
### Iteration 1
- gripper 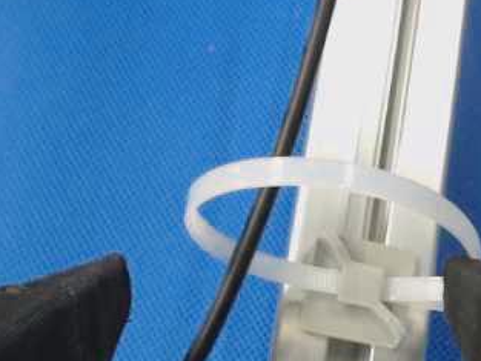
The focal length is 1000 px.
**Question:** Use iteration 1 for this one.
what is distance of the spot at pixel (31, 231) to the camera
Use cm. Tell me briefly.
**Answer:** Close to 22.0 centimetres.


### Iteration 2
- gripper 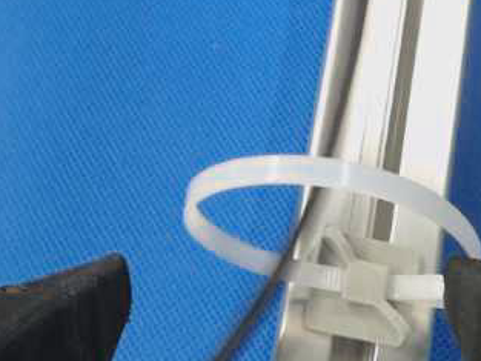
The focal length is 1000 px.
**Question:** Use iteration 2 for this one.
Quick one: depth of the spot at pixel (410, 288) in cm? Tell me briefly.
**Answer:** It's about 17.6 centimetres away.

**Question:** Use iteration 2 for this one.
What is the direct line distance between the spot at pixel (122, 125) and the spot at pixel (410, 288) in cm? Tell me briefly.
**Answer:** Around 8.5 centimetres, point to point.

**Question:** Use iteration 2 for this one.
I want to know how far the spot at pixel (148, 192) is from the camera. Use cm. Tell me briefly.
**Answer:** Maybe 22.4 centimetres.

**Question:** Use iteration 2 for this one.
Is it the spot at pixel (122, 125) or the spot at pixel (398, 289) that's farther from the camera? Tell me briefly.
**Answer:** Probably the spot at pixel (122, 125).

